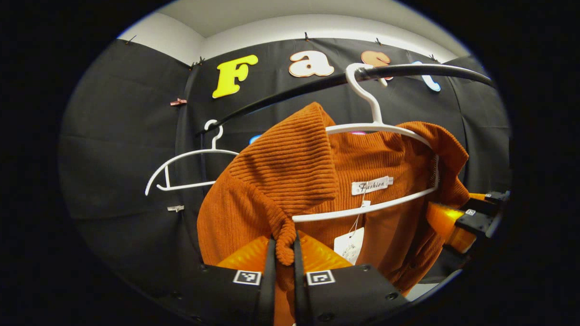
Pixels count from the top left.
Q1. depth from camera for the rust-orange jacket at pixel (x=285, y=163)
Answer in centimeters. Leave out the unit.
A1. 11

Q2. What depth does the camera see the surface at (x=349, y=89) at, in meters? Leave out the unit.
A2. 0.63

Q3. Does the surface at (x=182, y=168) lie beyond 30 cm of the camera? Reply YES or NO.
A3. YES

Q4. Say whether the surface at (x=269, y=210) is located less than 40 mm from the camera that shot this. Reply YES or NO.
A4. NO

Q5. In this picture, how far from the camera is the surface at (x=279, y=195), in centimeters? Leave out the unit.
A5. 11

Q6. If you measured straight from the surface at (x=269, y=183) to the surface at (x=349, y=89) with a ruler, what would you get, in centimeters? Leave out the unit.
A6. 74

